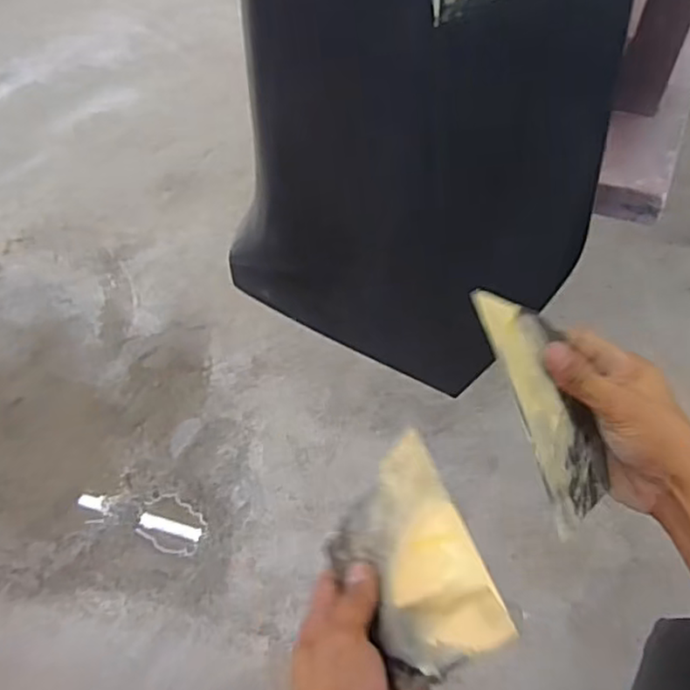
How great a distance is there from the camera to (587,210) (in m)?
0.55

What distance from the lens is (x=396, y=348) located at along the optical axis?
78.4cm

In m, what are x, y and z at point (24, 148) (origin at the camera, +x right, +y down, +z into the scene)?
(-0.736, -0.452, 1.679)

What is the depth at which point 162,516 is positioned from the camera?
0.99 metres

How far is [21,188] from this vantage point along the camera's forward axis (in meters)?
1.57

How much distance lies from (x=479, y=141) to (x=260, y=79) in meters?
0.22

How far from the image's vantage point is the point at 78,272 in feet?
4.42

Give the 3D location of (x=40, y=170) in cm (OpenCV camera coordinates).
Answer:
(-67.5, -38.6, 161.3)

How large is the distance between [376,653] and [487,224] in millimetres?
389

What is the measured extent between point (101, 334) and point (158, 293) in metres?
0.12

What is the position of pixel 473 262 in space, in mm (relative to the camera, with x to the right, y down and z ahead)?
(124, -76, 617)

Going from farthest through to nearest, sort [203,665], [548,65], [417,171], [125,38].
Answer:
[125,38] > [203,665] > [417,171] > [548,65]

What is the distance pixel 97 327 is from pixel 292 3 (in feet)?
2.74

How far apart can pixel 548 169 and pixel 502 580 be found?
58.8 centimetres

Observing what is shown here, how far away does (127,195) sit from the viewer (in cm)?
149.3

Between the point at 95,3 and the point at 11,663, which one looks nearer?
the point at 11,663

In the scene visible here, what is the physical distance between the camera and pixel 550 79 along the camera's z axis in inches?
19.88

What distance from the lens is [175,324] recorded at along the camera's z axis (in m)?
1.23

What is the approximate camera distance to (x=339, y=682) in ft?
1.05

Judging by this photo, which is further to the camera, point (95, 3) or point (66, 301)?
point (95, 3)

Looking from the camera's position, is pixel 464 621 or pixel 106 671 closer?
pixel 464 621

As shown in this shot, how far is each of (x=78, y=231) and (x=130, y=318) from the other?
11.23 inches

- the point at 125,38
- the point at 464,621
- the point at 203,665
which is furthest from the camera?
the point at 125,38
